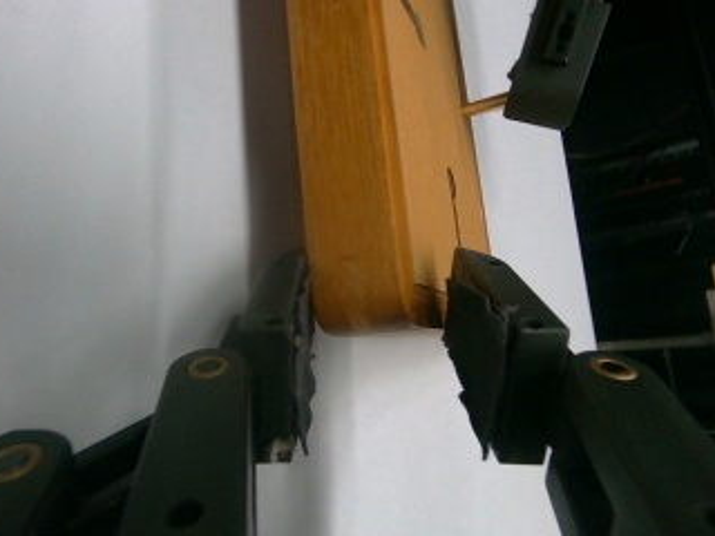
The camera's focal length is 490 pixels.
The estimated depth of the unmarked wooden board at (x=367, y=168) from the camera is 9.4 cm.
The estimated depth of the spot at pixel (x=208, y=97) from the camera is 11.4 cm.
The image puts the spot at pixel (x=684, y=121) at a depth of 159.9 cm.
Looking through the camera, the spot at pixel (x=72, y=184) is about 8.4 cm away.
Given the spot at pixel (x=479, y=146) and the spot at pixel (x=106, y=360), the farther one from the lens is the spot at pixel (x=479, y=146).
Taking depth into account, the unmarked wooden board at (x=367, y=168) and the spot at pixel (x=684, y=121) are 188.5 cm apart.
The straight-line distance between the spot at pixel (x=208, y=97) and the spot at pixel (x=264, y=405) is 7.8 cm.
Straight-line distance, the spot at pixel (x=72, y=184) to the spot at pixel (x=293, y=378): 5.3 cm.
